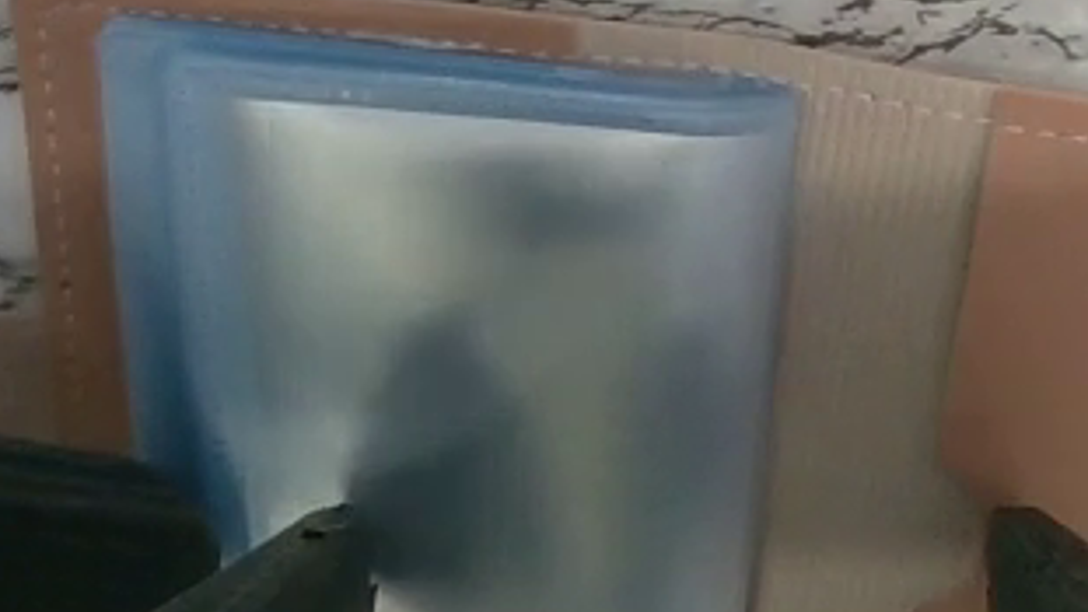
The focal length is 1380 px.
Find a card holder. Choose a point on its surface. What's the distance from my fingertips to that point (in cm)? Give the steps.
Where the fingertips would meet: at (674, 547), depth ≈ 14.9 cm
Card holder: at (456, 295), depth ≈ 13.9 cm
Ahead = object depth − fingertip depth = 13.9 − 14.9 = -1.0 cm
Right of the fingertips ≈ -2.2 cm
Down from the fingertips ≈ -2.7 cm
Total distance = √(ahead² + right² + down²) = √((-1.0)² + (-2.2)² + (-2.7)²) = 3.6 cm
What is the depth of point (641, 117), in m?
0.130
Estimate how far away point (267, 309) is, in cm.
14.2
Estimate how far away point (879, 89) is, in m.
0.141
